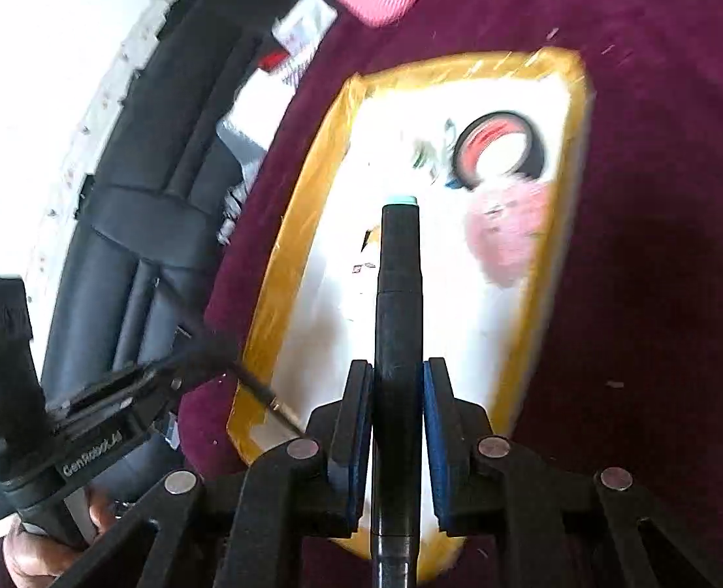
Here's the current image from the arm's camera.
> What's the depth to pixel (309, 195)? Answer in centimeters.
That's 29.6 cm.
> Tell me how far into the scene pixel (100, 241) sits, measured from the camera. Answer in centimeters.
Somewhere near 98.3 cm.
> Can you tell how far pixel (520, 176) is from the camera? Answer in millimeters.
Close to 204 mm.
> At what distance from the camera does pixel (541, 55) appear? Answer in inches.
It's roughly 7.1 in from the lens.
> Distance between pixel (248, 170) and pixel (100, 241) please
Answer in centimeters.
roughly 49.4 cm
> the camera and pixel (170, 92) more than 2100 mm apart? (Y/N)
N
